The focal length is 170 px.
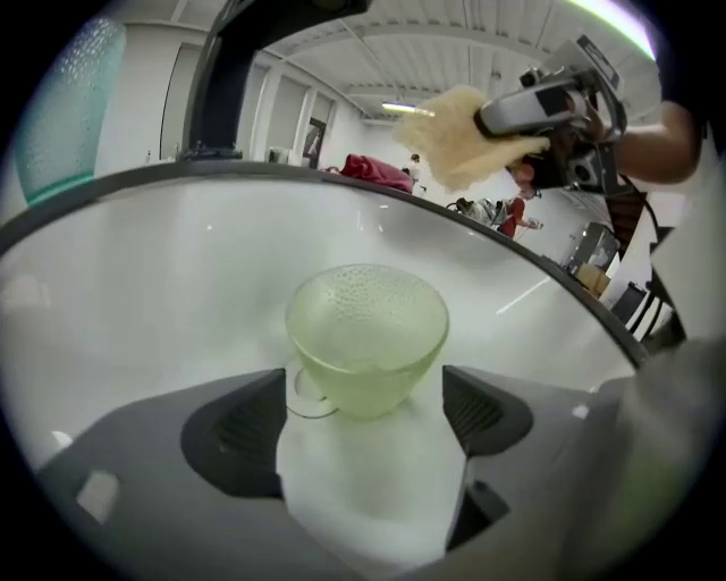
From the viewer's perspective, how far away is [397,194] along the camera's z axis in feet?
0.79

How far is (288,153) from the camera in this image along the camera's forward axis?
115.88 inches

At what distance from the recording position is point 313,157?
11.637ft

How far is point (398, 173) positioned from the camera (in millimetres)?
298

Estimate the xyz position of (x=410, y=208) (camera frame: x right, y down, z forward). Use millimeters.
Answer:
(63, -118, 233)

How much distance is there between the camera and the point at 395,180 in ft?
0.93

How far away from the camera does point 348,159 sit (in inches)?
9.68

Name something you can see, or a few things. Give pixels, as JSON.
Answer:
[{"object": "sink", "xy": [169, 261]}, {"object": "green glass cup", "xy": [364, 335]}]

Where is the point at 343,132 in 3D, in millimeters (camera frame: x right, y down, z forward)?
(-622, -4053, 3476)

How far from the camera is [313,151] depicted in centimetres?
345.2

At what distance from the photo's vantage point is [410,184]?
0.965 feet
